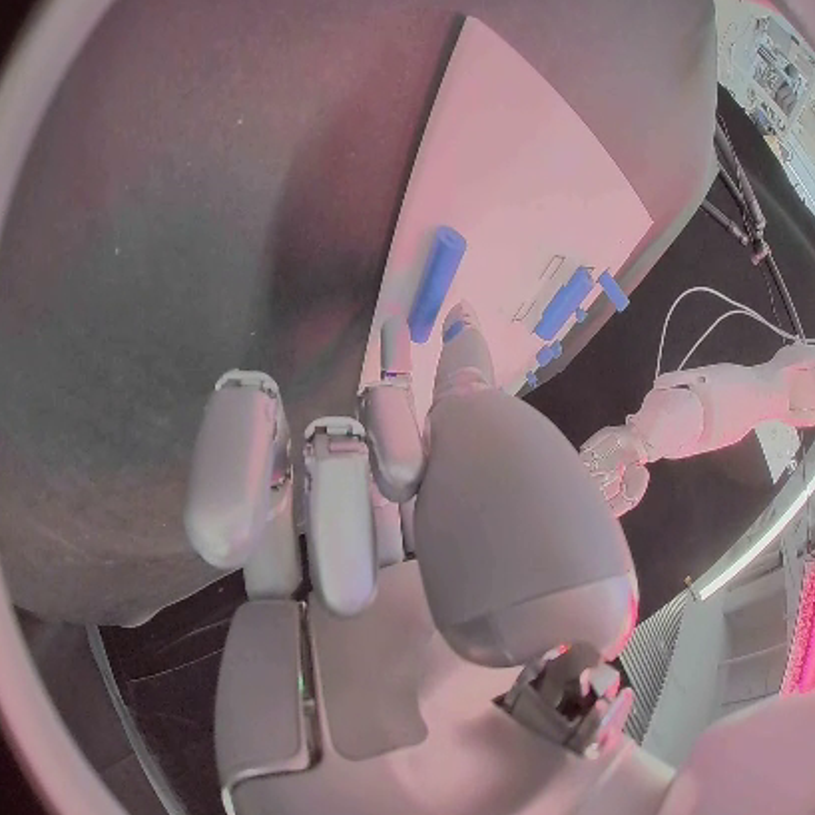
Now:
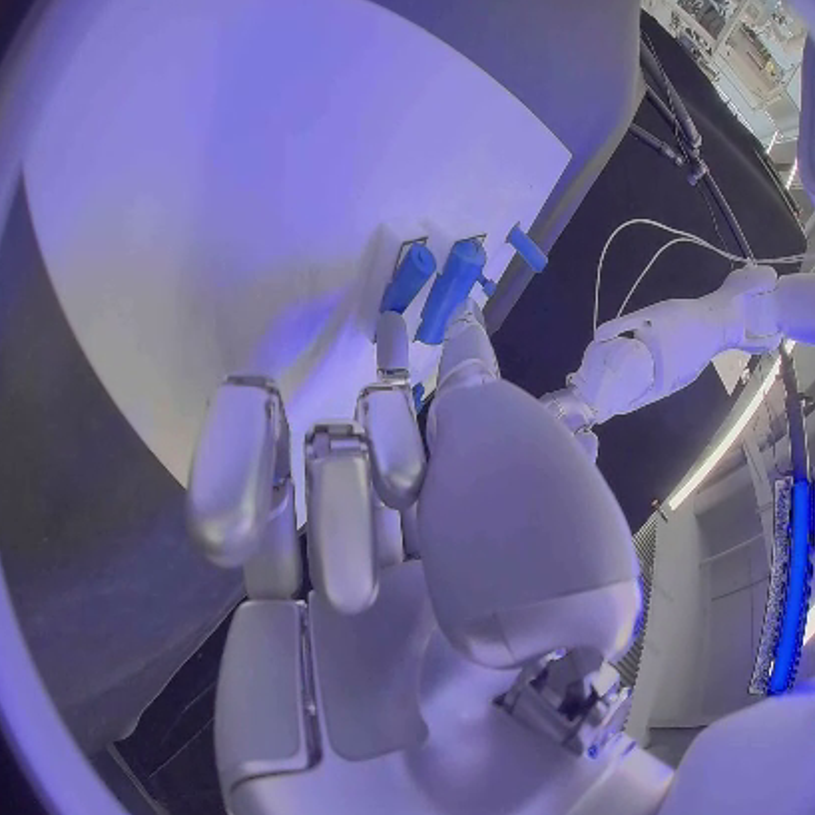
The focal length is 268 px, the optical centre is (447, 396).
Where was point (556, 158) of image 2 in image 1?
[639, 219]
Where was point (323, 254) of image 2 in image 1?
[514, 238]
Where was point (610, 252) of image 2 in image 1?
[675, 313]
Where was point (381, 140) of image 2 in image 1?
[560, 184]
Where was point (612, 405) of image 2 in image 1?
[664, 446]
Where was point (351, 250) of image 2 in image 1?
[525, 243]
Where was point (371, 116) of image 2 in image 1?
[560, 170]
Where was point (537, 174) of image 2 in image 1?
[626, 231]
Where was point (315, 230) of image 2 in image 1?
[518, 221]
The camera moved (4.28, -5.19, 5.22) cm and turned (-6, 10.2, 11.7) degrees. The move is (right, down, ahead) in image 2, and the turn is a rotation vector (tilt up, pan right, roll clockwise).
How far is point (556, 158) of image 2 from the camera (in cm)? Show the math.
In image 1: (639, 219)
Lens distortion: too large to triangulate
Depth by eye ≈ 21.7 cm
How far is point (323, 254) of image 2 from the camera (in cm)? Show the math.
In image 1: (514, 238)
Lens distortion: too large to triangulate
Depth by eye ≈ 8.8 cm
